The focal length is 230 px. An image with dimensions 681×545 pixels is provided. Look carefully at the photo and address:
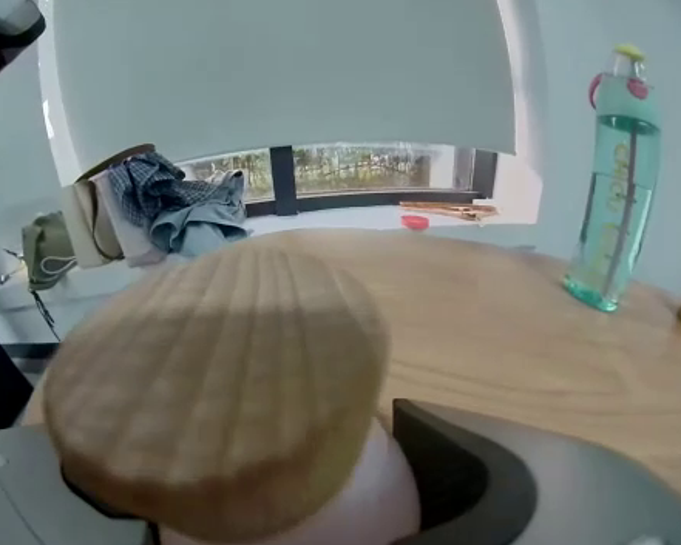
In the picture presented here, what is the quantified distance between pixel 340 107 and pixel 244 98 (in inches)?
11.52

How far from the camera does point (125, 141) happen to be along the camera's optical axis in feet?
1.697

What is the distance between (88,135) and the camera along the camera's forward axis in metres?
0.451

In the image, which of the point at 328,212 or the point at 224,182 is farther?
the point at 328,212

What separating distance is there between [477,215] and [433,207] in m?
0.166

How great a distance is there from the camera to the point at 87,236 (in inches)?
15.68

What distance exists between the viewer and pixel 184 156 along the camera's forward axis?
0.609 m

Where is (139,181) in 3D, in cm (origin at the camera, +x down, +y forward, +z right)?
(-21.2, 37.0, -42.2)

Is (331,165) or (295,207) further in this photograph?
(331,165)

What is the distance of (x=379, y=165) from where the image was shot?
3.332ft

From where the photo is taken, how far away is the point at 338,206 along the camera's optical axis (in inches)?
34.97

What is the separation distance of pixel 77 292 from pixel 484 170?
1687mm

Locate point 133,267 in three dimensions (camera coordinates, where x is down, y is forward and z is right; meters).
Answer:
(-0.021, 0.443, -0.519)

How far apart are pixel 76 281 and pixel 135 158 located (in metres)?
0.447

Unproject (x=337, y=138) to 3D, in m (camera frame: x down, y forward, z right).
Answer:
(-0.426, 0.697, 0.004)

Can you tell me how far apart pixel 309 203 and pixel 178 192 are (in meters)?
0.479

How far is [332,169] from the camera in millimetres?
960

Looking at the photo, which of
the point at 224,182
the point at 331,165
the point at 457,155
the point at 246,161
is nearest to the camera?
the point at 224,182

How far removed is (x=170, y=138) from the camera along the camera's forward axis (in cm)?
56.8

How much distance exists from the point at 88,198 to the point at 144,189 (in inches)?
9.46

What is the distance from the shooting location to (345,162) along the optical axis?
0.958 metres

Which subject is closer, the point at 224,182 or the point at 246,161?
the point at 224,182

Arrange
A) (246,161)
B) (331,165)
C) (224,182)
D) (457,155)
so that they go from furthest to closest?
(457,155) → (331,165) → (246,161) → (224,182)
